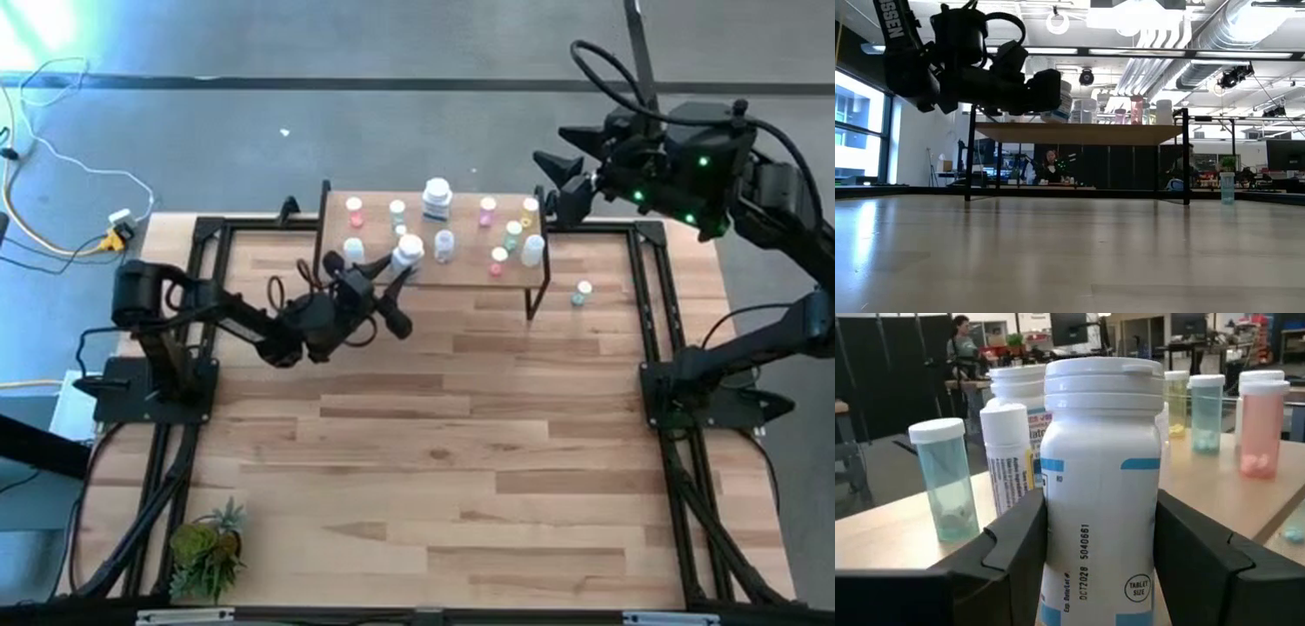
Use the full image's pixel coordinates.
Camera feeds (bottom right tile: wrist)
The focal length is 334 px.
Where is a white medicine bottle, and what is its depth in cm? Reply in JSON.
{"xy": [1100, 481], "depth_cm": 8.7}
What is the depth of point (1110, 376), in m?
0.088
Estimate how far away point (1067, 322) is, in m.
3.852
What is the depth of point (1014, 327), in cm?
446.3
